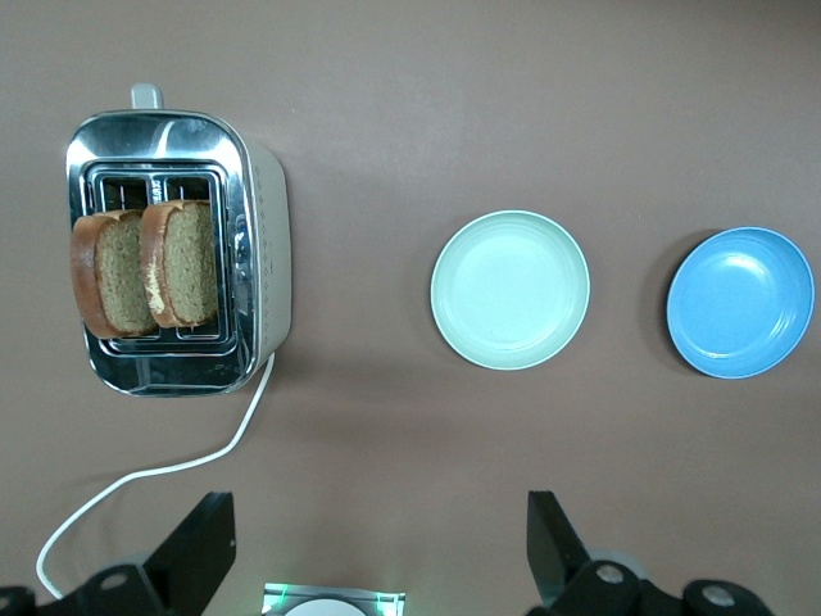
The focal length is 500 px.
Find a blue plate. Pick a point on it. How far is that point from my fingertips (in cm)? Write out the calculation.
Where the fingertips would meet: pixel (383, 501), depth ≈ 16.4 cm
Blue plate: pixel (742, 304), depth ≈ 64.9 cm
Ahead = object depth - fingertip depth = 64.9 - 16.4 = 48.5 cm
Right of the fingertips ≈ 44.2 cm
Down from the fingertips ≈ -7.4 cm
Distance = sqrt(ahead^2 + right^2 + down^2) = sqrt(48.5^2 + 44.2^2 + (-7.4)^2) = 66.0 cm
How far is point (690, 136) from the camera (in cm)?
61.4
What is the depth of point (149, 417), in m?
0.633
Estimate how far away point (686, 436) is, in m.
0.685
